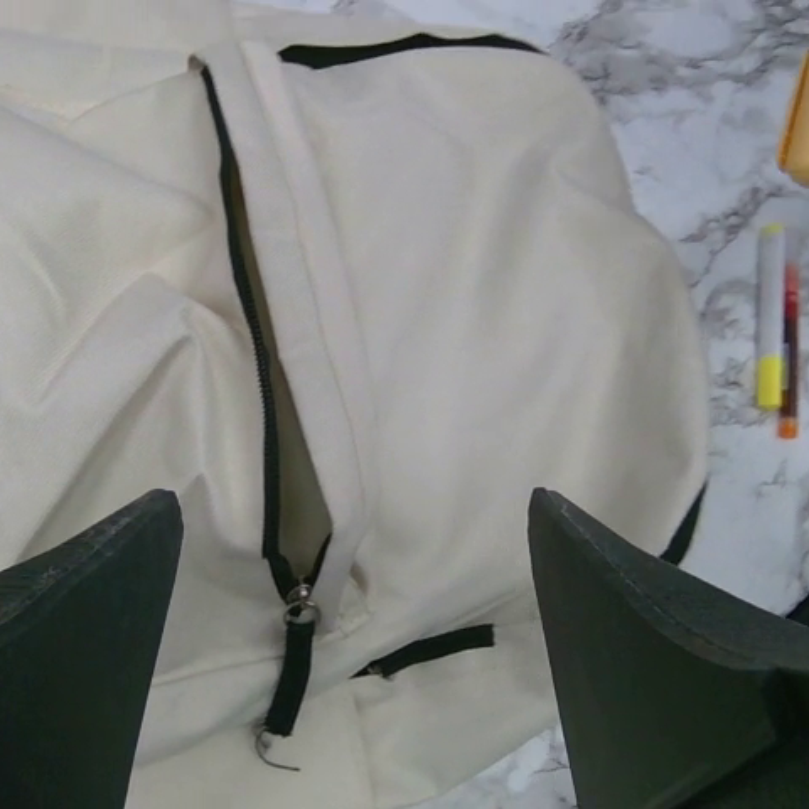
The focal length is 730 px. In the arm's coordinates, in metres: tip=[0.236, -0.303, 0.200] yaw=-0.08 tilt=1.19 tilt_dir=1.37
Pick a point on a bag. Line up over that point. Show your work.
Bag: pixel (115, 248)
Going straight down, the gripper lands at: (281, 548)
Error right in the picture ≈ -0.058 m
Error up in the picture ≈ 0.095 m
Picture right, in the arm's axes = (cos(yaw), sin(yaw)) = (cos(-0.08), sin(-0.08)) = (0.997, -0.080)
Picture up, in the arm's axes = (-sin(yaw), cos(yaw)) = (0.080, 0.997)
Move = error right · picture right + error up · picture up = -0.058 · (0.997, -0.080) + 0.095 · (0.080, 0.997) = (-0.050, 0.099) m
New position = tip + move = (0.236, -0.303) + (-0.050, 0.099) = (0.186, -0.204) m
Distance to move = √((-0.050)² + 0.099²) = 0.111 m
Lined up already (within 0.02 m)? 0.111 ≥ 0.02, so no
